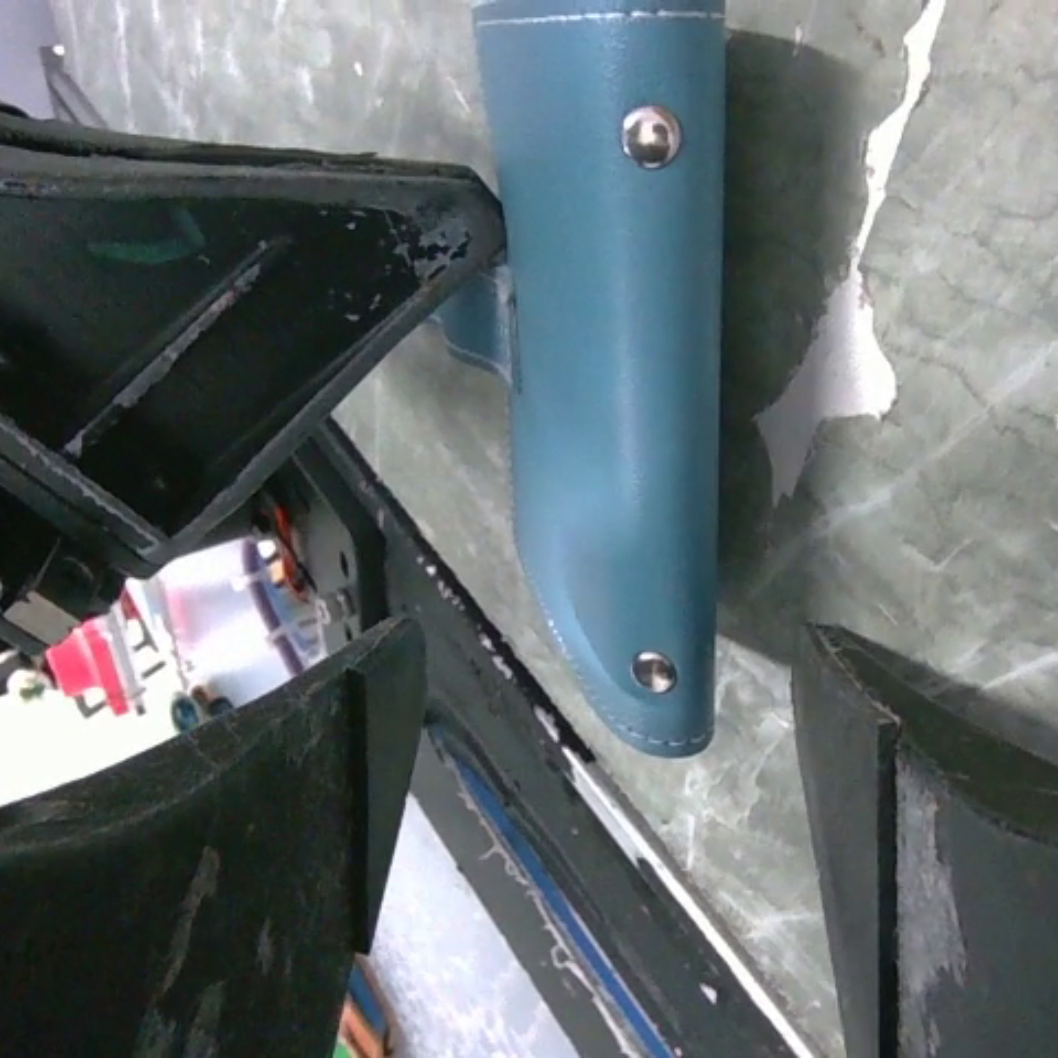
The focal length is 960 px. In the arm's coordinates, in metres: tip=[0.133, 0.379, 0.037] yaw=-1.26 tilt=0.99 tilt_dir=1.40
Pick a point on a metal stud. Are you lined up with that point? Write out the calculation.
Metal stud: pixel (651, 126)
Where the gripper would land if lowered straight down: (608, 644)
Error right in the picture ~ 0.008 m
Error up in the picture ~ 0.075 m
Picture right, in the arm's axes = (cos(yaw), sin(yaw)) = (cos(-1.26), sin(-1.26)) = (0.306, -0.952)
Picture up, in the arm's axes = (-sin(yaw), cos(yaw)) = (0.952, 0.306)
Move = error right * picture right + error up * picture up = 0.008 * (0.306, -0.952) + 0.075 * (0.952, 0.306) = (0.074, 0.015) m
Target = tip + move = (0.133, 0.379) + (0.074, 0.015) = (0.207, 0.394) m
Length of the move = sqrt(0.074**2 + 0.015**2) = 0.076 m
Lined up (within 0.02 m)? 0.076 >= 0.02, so no
